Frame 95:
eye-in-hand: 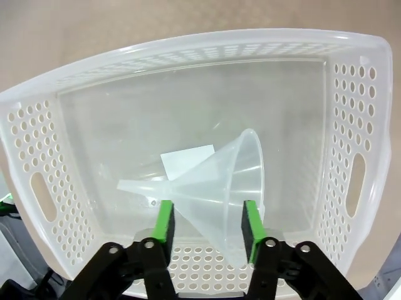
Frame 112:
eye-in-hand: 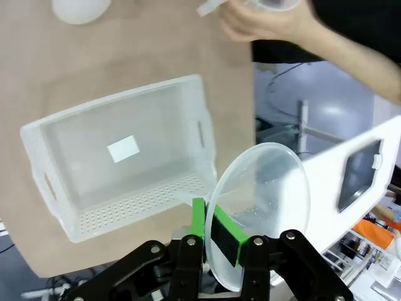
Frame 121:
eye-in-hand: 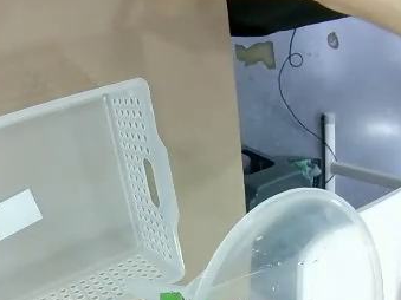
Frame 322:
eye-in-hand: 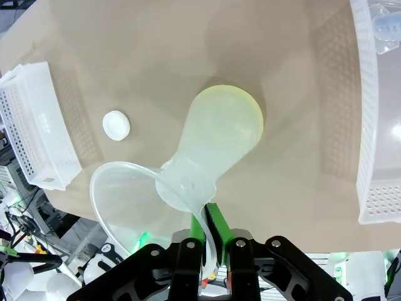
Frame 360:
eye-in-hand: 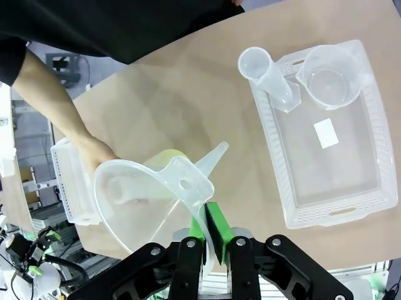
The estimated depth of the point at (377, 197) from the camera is 33.3 cm.
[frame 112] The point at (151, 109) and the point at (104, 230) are 23.1 cm apart.
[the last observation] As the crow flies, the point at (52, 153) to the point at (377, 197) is 95.7 cm.
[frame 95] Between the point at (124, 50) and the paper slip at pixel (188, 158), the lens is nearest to the point at (124, 50).
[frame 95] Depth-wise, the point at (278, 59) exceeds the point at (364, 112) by 4.6 cm.
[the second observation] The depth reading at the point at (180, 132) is 44.3 cm.
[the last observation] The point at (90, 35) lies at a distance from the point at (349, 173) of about 59.8 cm.
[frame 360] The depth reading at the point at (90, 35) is 39.9 cm.
